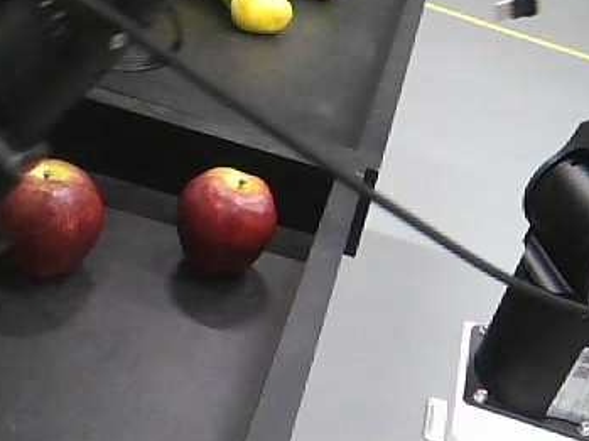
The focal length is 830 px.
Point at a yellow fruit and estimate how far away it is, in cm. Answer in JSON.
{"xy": [260, 10], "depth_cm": 105.5}
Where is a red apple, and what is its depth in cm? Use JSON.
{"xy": [226, 215], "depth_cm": 63.6}
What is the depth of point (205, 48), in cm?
100.6
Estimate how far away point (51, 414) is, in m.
0.533
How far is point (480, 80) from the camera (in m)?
3.105
